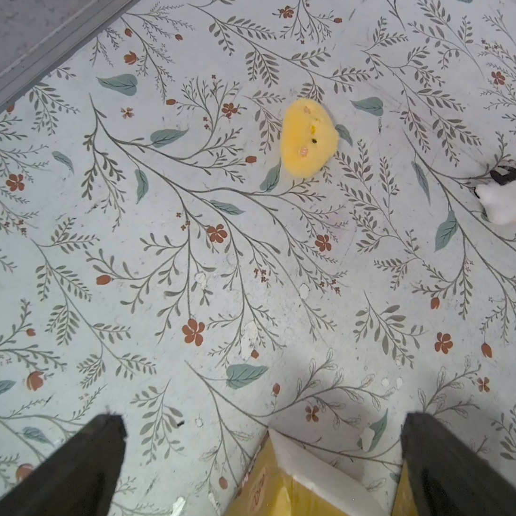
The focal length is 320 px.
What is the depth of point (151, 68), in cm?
27.8
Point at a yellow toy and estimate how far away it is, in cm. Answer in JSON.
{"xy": [310, 136], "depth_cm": 25.4}
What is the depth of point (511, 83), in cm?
31.7
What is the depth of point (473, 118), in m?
0.305
